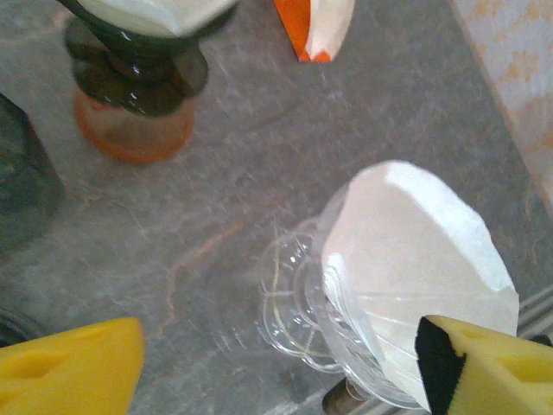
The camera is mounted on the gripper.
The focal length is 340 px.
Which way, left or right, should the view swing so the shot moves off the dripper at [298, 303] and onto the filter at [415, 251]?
right
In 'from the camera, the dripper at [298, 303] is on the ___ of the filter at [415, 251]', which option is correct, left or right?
left
